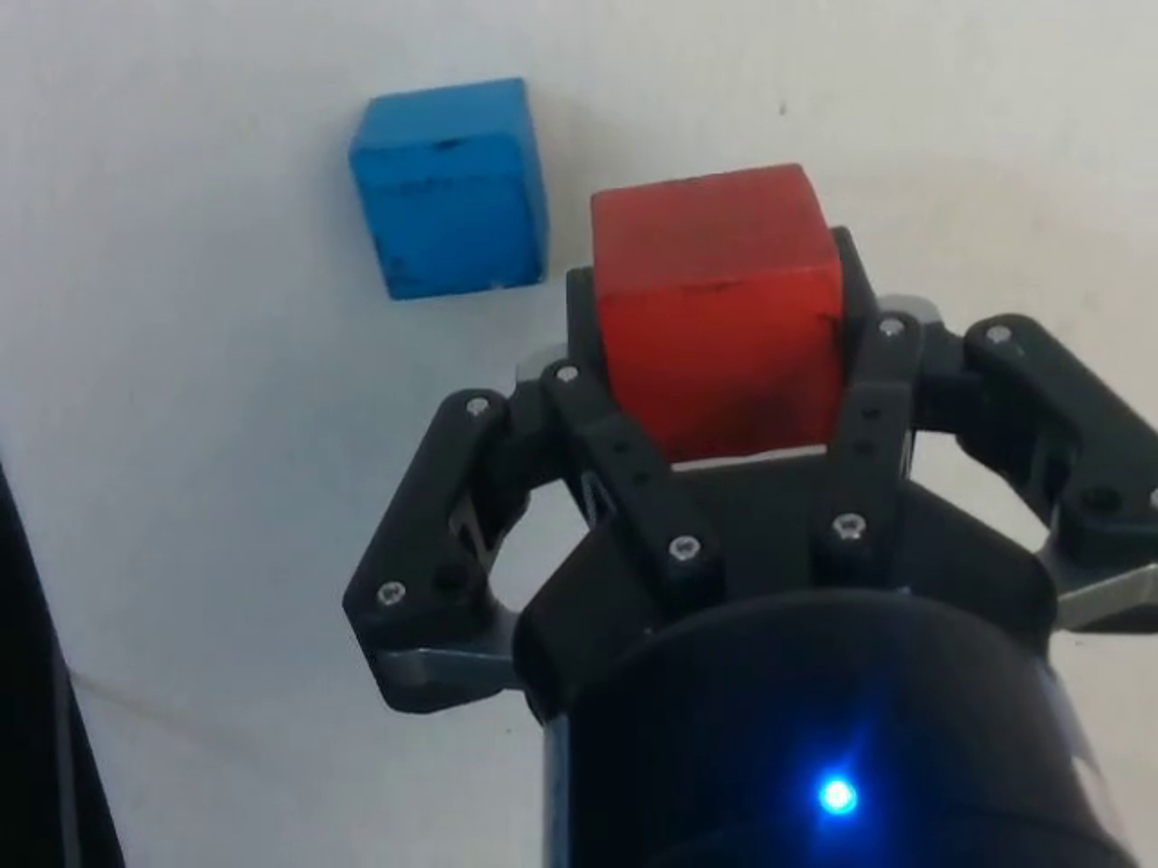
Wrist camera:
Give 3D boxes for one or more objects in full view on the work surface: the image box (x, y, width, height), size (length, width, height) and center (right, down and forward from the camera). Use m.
- blue cube: [349, 80, 199, 218], [0.052, 0.050, 0.051], [-0.037, -0.080, 0.350] m

